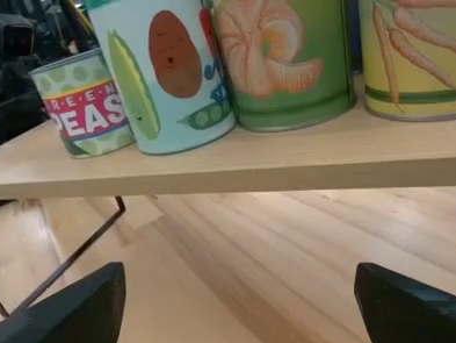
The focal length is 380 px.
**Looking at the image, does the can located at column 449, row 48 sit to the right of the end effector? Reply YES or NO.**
YES

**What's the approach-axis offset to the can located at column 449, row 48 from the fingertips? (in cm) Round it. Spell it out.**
Six centimetres

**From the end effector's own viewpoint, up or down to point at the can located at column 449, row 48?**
Up

